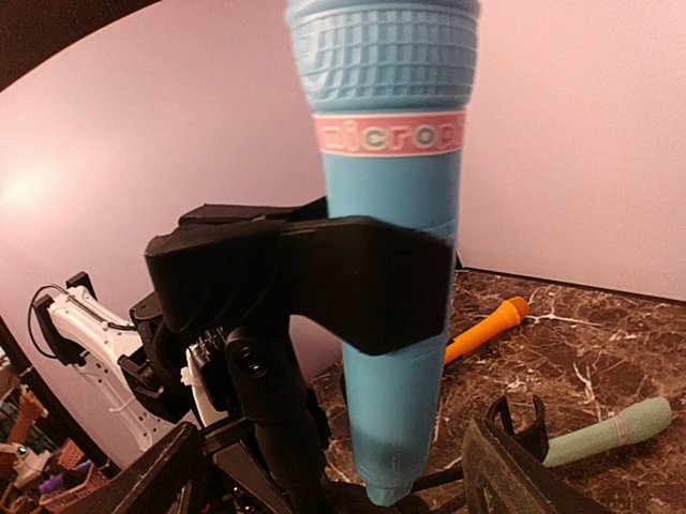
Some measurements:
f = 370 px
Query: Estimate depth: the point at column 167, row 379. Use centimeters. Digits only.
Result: 26.7
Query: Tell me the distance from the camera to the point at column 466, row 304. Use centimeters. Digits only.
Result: 73.9
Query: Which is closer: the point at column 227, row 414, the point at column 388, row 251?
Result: point at column 388, row 251
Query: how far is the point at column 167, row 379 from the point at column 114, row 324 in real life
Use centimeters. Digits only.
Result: 14.3
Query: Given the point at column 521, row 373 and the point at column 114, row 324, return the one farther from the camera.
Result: point at column 521, row 373
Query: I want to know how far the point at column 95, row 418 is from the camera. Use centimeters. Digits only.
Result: 65.2
